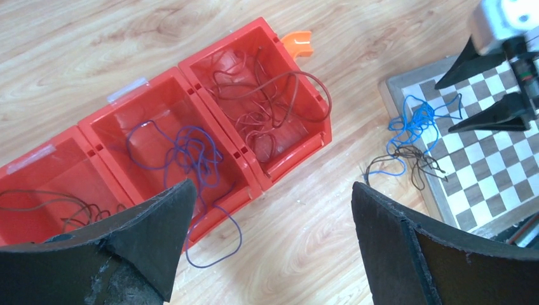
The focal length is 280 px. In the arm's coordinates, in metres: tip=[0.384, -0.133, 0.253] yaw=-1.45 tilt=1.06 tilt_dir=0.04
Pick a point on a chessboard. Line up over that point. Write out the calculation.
Chessboard: at (485, 198)
Going straight down, the gripper lands at: (249, 194)
Offset right in the image: about 0.372 m
Offset up in the image: about -0.002 m
Image right, in the arm's axes = (cos(yaw), sin(yaw)) = (cos(-1.45), sin(-1.45)) = (0.121, -0.993)
Image up, in the arm's axes = (-sin(yaw), cos(yaw)) = (0.993, 0.121)
Move = offset right * image right + offset up * image up = 0.372 * (0.121, -0.993) + (-0.002) * (0.993, 0.121) = (0.043, -0.370) m
Target = tip + move = (0.384, -0.133) + (0.043, -0.370) = (0.427, -0.503) m
Distance to move = sqrt(0.043^2 + (-0.370)^2) = 0.372 m
Already lined up (within 0.02 m)? 0.372 >= 0.02, so no
